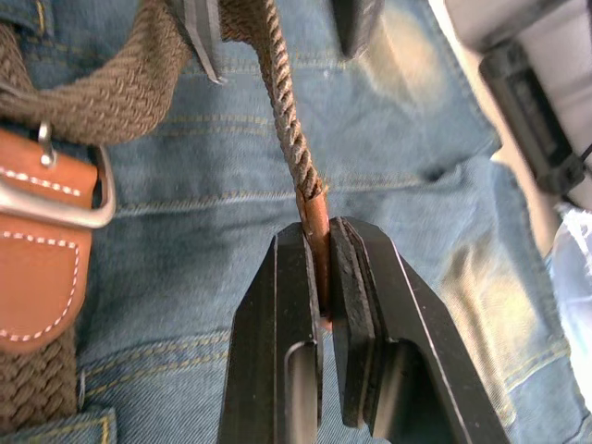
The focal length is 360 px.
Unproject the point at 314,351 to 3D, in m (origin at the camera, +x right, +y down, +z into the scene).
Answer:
(0.003, 0.022, 0.059)

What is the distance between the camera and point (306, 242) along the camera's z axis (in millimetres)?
82

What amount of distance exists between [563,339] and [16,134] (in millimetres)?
413

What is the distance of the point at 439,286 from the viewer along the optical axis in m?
0.236

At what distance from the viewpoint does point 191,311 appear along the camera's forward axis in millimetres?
135

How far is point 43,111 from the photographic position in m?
0.112

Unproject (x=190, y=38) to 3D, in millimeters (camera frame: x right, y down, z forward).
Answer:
(-32, -54, 109)

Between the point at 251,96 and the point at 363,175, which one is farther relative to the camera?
the point at 363,175

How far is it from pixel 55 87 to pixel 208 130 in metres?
0.059

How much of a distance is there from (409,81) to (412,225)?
15.8cm

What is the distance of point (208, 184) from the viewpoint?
15.6 cm

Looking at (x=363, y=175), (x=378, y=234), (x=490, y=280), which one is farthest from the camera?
(x=490, y=280)

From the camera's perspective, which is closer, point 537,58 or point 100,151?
point 100,151

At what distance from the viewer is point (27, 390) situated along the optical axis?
9.6 centimetres

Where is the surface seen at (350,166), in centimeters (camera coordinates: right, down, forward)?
(3.4, -3.1, 22.6)

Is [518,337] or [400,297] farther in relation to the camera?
[518,337]

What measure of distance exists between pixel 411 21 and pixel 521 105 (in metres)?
0.188

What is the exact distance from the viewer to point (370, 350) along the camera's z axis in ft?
0.199

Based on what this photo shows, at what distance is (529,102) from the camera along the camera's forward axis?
1.486ft

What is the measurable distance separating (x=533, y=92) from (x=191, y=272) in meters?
0.505

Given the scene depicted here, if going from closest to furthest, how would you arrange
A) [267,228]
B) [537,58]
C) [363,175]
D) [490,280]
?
[267,228]
[363,175]
[490,280]
[537,58]

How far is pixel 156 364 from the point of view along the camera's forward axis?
12.4 cm

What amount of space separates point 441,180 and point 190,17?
216mm
